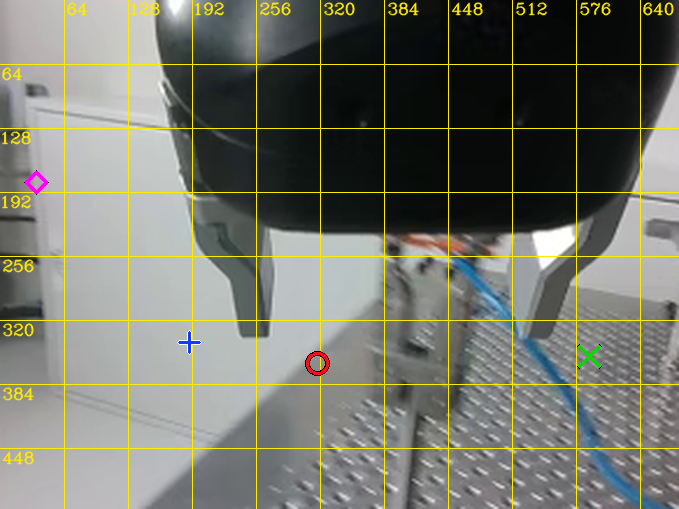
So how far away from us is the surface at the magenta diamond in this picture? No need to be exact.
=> Roughly 158 centimetres.
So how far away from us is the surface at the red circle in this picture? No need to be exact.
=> Roughly 51 centimetres.
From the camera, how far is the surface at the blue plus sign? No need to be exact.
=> Roughly 153 centimetres.
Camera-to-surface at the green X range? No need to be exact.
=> Roughly 56 centimetres.
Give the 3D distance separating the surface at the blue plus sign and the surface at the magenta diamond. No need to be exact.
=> Roughly 49 centimetres.
